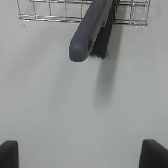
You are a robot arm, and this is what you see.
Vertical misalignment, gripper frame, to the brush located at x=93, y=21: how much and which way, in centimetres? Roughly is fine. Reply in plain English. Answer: That's 4 centimeters up, gripper frame.
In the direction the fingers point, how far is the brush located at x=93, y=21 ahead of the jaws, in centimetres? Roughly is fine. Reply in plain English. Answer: The brush located at x=93, y=21 is 27 centimeters ahead.
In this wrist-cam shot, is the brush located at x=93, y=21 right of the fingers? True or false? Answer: true
